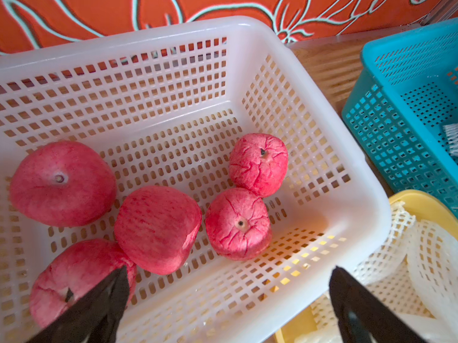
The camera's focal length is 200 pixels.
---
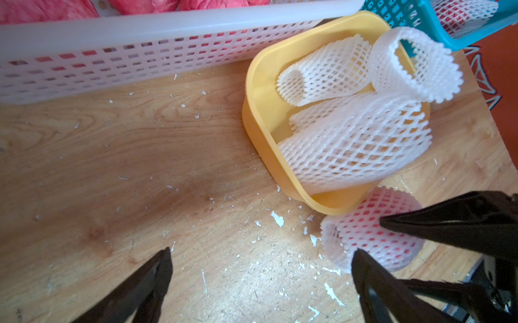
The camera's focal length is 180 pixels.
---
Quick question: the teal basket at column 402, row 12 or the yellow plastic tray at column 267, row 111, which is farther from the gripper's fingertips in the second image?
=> the teal basket
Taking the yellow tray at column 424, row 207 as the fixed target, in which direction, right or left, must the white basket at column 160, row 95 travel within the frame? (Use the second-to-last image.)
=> right
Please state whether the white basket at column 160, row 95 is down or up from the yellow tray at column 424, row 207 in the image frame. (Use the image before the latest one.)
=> up
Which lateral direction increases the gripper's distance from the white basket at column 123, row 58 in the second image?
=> right
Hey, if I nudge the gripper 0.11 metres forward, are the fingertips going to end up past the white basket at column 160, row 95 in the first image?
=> no
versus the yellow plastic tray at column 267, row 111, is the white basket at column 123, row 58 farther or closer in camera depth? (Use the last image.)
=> closer
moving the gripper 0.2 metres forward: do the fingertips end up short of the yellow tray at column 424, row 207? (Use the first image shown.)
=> no
